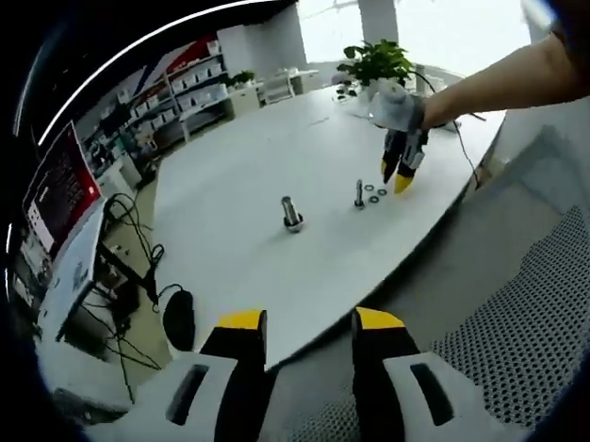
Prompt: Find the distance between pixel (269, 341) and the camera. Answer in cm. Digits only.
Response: 23.6

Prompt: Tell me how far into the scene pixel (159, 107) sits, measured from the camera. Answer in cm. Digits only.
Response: 357.3

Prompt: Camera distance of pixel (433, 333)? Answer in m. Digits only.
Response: 0.182

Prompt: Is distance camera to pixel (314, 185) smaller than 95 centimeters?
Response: yes

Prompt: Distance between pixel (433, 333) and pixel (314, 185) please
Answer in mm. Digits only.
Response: 363

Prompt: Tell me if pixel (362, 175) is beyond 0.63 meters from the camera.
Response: no

